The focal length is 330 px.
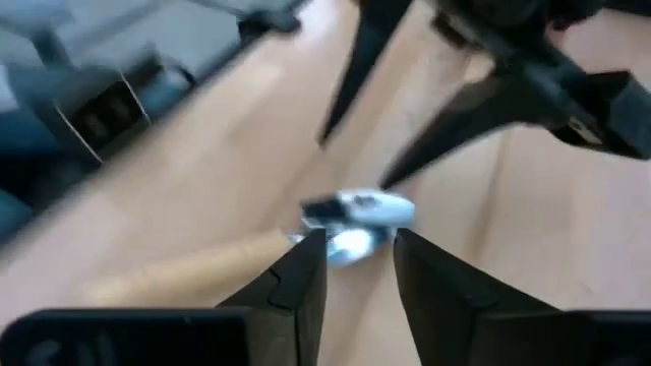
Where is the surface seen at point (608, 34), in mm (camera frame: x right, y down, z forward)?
(295, -159, 341)

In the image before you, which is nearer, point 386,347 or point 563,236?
point 386,347

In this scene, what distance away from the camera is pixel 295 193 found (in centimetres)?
20.4

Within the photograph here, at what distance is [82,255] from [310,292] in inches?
6.56

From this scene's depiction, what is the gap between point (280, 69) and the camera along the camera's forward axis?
0.28 meters

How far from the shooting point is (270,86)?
264 millimetres

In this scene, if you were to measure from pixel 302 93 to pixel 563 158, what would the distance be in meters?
0.20

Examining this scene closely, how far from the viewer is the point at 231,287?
0.17m

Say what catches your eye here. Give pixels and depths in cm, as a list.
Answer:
- trowel [351,216]: 16.7 cm

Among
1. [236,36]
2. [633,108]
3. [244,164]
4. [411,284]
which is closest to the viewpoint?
[411,284]

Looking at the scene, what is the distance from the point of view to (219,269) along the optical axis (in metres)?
0.17

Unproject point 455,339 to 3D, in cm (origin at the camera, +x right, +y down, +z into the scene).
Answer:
(2.5, 3.1, 6.5)

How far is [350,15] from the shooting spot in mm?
338

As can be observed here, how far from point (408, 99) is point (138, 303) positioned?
0.744 feet

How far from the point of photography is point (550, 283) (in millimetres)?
177

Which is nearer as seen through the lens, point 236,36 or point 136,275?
point 136,275

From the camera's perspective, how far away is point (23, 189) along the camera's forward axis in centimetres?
19.7

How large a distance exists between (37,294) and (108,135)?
93 mm
